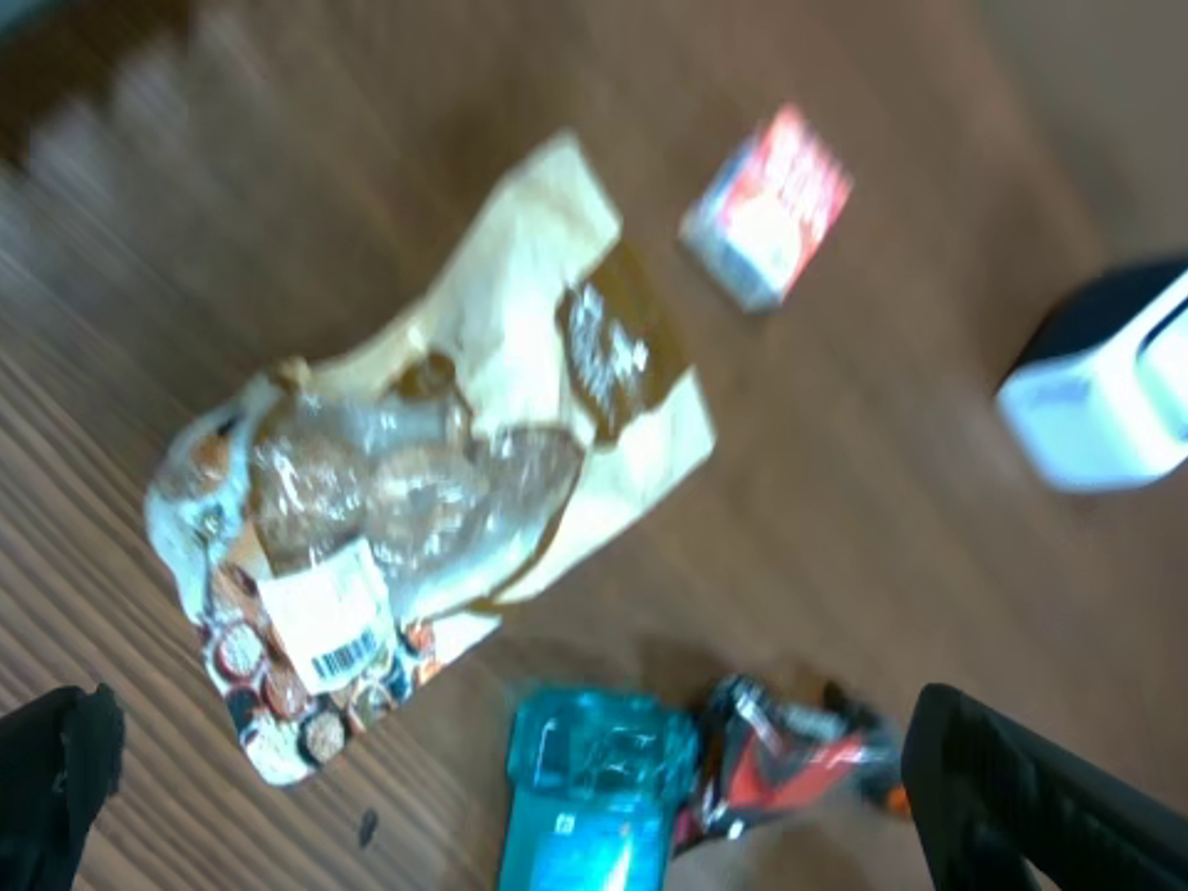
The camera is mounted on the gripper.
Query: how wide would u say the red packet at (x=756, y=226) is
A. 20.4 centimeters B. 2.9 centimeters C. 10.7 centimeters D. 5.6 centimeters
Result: D.
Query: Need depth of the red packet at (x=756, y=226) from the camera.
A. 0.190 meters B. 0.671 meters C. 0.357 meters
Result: C.
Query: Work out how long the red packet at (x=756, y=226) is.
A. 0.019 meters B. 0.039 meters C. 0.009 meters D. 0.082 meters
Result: D.
